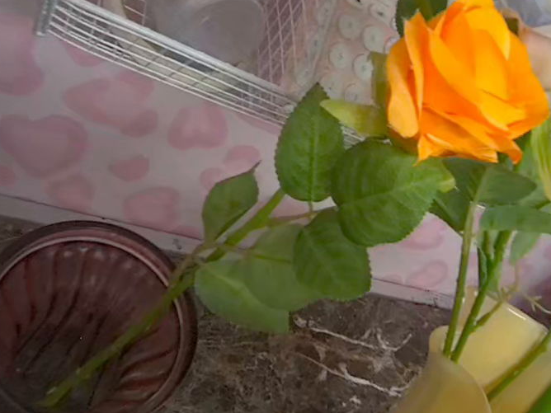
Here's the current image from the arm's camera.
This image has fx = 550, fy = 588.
Range to point (383, 336)? Reply in plain English.
Along the camera's viewing axis, point (383, 336) is 25.7 inches out.
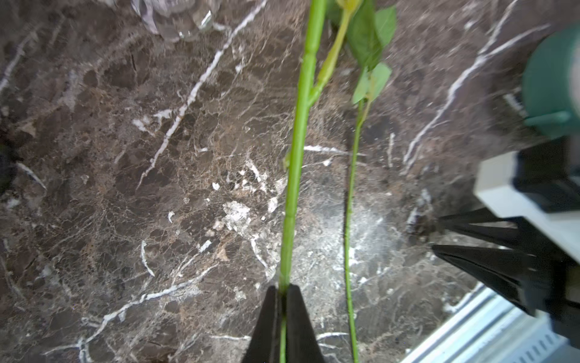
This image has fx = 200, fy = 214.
Range to point (115, 154)? Reply in plain English.
Along the camera's viewing axis, point (115, 154) is 8.8 inches out.
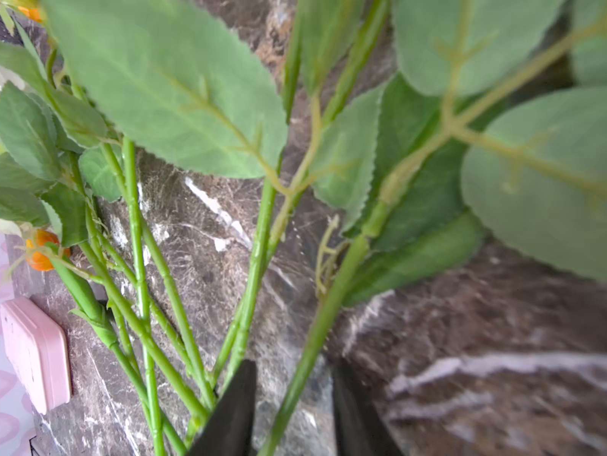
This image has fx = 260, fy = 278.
Range to point (442, 401)? Reply in plain English.
Along the camera's viewing axis, point (442, 401) is 3.3 inches out.
